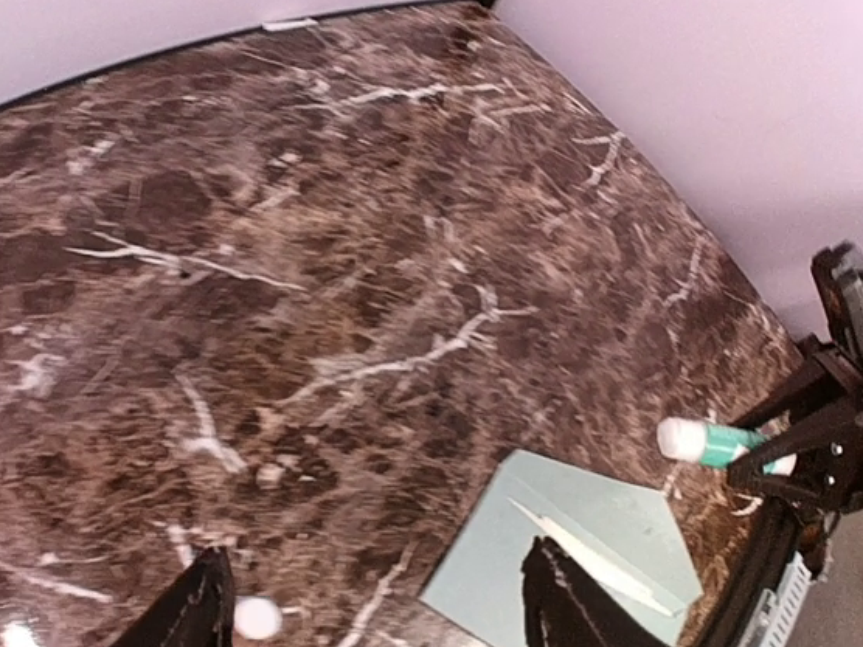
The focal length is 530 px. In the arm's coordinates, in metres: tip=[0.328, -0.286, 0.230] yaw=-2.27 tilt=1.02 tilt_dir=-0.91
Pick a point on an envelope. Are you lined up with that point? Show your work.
Envelope: pixel (621, 525)
Going straight down, the gripper lands at: (256, 579)
Gap right in the image ≈ 0.271 m
Gap up in the image ≈ 0.028 m
Image right, in the arm's axes = (cos(yaw), sin(yaw)) = (cos(-2.27), sin(-2.27)) = (-0.644, -0.765)
Image up, in the arm's axes = (-sin(yaw), cos(yaw)) = (0.765, -0.644)
Move = gap right * image right + gap up * image up = 0.271 * (-0.644, -0.765) + 0.028 * (0.765, -0.644) = (-0.153, -0.225) m
Target = tip + move = (0.328, -0.286) + (-0.153, -0.225) = (0.175, -0.511) m
Distance to move = sqrt((-0.153)^2 + (-0.225)^2) = 0.272 m
Lined up (within 0.02 m)? 0.272 >= 0.02, so no
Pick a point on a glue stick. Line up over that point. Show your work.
Glue stick: pixel (697, 441)
Going straight down, the gripper lands at: (256, 579)
Gap right in the image ≈ 0.197 m
Gap up in the image ≈ 0.050 m
Image right, in the arm's axes = (cos(yaw), sin(yaw)) = (cos(-2.27), sin(-2.27)) = (-0.644, -0.765)
Image up, in the arm's axes = (-sin(yaw), cos(yaw)) = (0.765, -0.644)
Move = gap right * image right + gap up * image up = 0.197 * (-0.644, -0.765) + 0.050 * (0.765, -0.644) = (-0.089, -0.183) m
Target = tip + move = (0.328, -0.286) + (-0.089, -0.183) = (0.239, -0.469) m
Distance to move = sqrt((-0.089)^2 + (-0.183)^2) = 0.203 m
Already lined up (within 0.02 m)? 0.203 >= 0.02, so no
